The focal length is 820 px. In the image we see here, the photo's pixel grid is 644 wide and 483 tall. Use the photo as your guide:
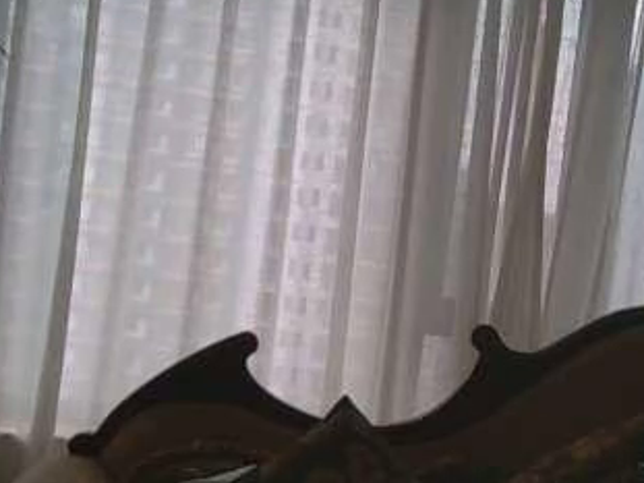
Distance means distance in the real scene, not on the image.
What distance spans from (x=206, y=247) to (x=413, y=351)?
68.2 centimetres

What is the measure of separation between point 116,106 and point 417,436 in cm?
126.7

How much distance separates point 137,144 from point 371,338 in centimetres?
87.3

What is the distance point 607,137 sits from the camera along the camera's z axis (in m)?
2.53

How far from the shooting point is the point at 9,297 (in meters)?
2.35

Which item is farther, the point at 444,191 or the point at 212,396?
the point at 444,191

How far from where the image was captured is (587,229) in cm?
251.3

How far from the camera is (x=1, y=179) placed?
2.36 m

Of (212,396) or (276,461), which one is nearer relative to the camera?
(276,461)

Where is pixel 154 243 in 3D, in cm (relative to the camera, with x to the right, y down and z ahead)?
(-47.2, 0.6, 238.5)

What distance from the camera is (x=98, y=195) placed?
237.6 cm

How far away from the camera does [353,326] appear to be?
242.2 centimetres

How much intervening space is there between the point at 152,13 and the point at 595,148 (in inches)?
54.64

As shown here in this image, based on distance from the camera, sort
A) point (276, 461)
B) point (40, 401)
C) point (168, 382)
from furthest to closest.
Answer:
1. point (40, 401)
2. point (168, 382)
3. point (276, 461)

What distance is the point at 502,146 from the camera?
97.65 inches

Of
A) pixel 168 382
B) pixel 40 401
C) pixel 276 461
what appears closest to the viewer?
pixel 276 461

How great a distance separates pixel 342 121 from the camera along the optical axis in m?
2.44

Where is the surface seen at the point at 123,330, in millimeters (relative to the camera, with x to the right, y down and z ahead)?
(-559, 253, 2372)

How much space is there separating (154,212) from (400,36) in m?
0.89

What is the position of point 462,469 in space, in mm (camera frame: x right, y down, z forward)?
(297, 479, 1672)

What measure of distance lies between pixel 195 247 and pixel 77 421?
589 millimetres

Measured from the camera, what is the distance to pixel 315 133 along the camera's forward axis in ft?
7.97

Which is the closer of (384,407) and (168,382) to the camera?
(168,382)
